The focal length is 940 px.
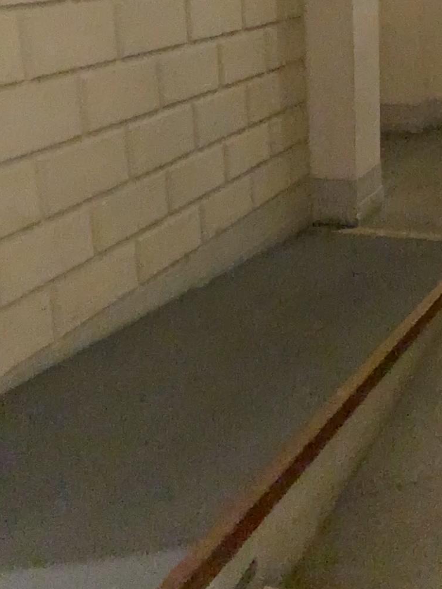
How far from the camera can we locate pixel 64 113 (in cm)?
385

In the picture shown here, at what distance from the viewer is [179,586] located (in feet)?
7.76

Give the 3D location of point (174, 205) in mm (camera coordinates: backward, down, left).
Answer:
(-4766, -449, 233)

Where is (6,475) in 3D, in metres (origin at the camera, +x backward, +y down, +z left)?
(-3.06, 0.56, 0.67)

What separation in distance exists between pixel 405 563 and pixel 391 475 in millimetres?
519

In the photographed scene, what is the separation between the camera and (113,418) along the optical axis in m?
3.46

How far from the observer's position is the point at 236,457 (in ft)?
10.3

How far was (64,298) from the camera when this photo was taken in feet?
13.2

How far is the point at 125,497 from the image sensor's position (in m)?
2.90

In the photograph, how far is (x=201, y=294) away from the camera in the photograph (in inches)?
192

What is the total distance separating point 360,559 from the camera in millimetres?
3097

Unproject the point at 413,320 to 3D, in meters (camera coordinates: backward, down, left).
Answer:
(-4.29, 0.12, -0.88)

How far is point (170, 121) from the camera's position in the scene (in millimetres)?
4629
